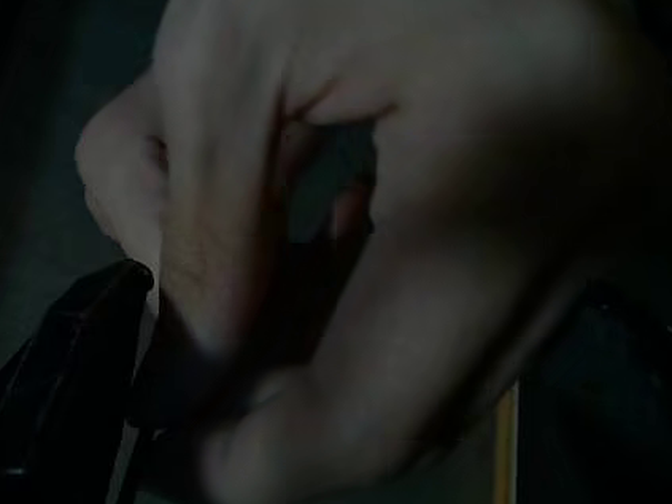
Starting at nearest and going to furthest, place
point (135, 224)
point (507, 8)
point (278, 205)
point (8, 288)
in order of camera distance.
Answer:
point (507, 8) < point (278, 205) < point (135, 224) < point (8, 288)

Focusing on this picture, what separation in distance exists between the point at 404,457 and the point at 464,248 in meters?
0.031

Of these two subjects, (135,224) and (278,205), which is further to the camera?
(135,224)

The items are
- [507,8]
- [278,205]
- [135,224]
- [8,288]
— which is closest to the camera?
[507,8]

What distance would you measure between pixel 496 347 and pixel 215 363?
0.141 ft

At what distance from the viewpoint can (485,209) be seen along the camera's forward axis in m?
0.078

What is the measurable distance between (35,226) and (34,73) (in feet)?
0.366

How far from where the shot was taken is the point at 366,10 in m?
0.072

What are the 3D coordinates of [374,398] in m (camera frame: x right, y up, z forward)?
(0.005, -0.019, 0.086)

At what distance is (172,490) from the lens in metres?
0.106

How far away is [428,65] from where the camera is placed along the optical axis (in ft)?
0.235

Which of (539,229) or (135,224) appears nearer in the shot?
(539,229)

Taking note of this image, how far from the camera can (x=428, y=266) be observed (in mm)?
81

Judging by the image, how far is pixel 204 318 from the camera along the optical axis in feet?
0.327

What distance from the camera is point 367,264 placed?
0.281 feet

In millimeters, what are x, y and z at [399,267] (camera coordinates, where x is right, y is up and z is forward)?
(8, -2, 82)

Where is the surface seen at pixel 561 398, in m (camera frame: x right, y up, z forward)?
(0.030, -0.020, 0.091)

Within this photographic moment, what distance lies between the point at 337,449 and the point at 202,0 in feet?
0.204

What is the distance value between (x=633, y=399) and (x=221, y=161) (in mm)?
60

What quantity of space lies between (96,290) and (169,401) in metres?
0.027

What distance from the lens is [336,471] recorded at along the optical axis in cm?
9.1

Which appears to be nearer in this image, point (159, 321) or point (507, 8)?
point (507, 8)

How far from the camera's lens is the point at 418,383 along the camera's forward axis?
0.086 meters
